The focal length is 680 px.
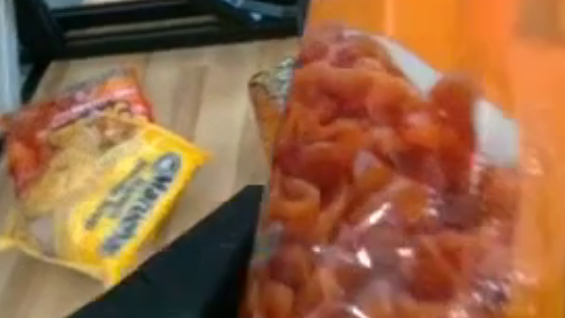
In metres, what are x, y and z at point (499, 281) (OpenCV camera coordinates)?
(0.022, 0.012, 0.067)

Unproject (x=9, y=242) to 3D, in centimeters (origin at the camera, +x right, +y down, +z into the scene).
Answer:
(-20.8, 6.3, 53.7)

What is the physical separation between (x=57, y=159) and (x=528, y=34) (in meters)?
0.53

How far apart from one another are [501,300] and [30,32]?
0.72 m

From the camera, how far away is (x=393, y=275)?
7.0cm

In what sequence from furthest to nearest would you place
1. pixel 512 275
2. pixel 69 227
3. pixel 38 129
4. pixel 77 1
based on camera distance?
pixel 77 1
pixel 38 129
pixel 69 227
pixel 512 275

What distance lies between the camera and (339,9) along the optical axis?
0.271 feet

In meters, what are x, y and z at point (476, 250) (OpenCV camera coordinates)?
(0.020, 0.009, 0.069)

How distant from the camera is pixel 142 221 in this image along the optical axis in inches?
20.33

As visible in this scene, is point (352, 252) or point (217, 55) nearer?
point (352, 252)

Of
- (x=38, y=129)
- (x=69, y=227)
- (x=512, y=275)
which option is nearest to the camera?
(x=512, y=275)

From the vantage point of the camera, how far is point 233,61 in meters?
0.68

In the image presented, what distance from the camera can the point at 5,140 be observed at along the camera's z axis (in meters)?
0.62

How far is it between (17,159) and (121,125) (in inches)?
4.03

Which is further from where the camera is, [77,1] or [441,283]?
[77,1]

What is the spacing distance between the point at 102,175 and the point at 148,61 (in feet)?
0.69

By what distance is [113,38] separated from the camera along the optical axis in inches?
28.45

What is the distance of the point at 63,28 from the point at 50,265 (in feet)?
1.02

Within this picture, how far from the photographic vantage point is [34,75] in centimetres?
73.2

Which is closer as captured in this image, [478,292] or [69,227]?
[478,292]

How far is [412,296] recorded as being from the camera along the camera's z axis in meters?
0.07

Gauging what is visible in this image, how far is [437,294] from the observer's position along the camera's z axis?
0.07 metres
